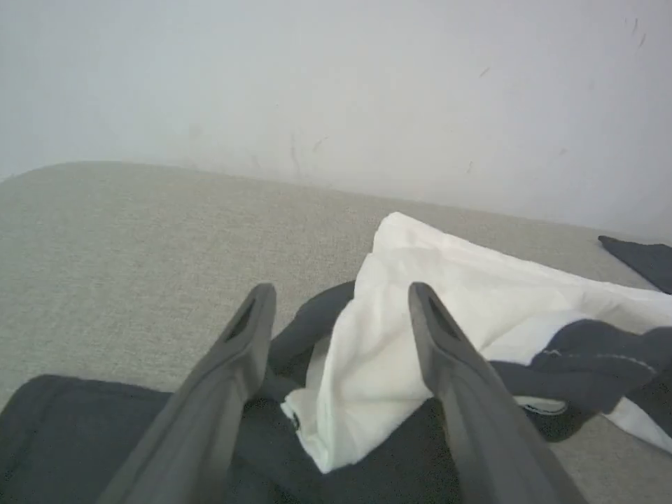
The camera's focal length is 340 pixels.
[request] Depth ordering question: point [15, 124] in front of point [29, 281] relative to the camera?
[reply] nope
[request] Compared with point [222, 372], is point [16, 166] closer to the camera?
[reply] nope
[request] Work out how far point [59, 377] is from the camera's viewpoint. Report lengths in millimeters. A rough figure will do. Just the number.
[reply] 178
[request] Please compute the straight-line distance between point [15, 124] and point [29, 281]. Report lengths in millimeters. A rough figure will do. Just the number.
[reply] 459
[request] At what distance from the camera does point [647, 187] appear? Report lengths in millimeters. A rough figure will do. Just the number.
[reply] 505
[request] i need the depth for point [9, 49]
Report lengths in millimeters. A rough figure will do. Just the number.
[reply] 448
